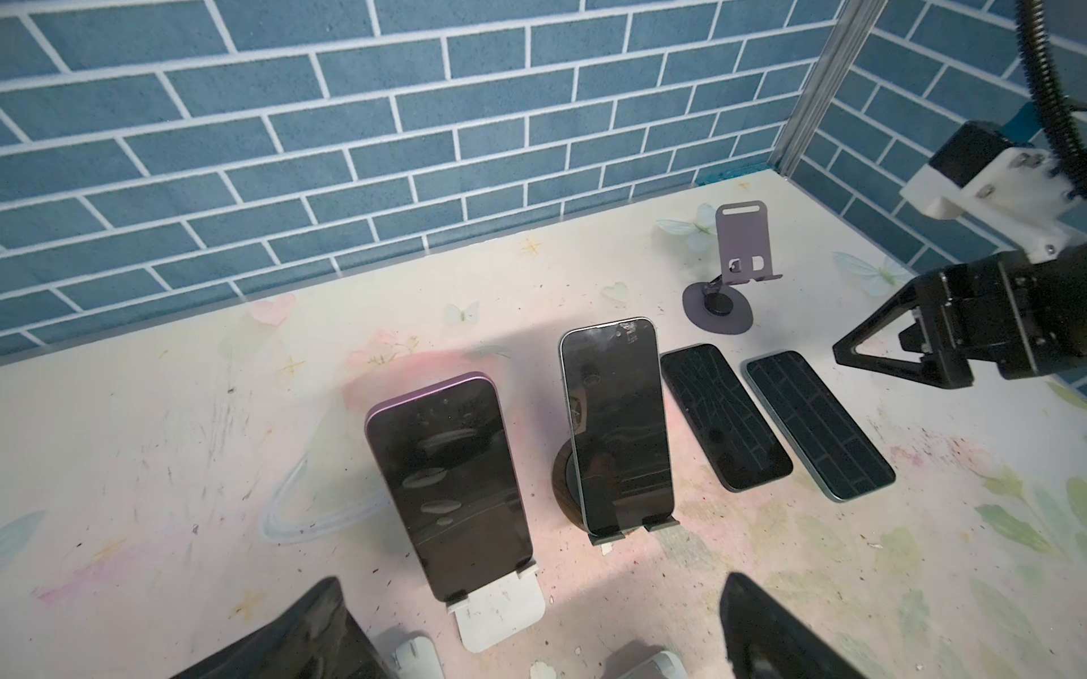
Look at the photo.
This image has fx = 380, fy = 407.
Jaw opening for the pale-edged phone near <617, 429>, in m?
0.070 m
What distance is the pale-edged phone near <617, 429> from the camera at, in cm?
27.4 cm
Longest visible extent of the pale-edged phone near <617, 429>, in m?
0.145 m
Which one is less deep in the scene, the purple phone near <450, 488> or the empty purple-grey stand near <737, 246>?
the purple phone
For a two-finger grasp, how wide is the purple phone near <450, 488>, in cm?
6.9 cm
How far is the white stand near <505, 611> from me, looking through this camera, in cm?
28.6 cm
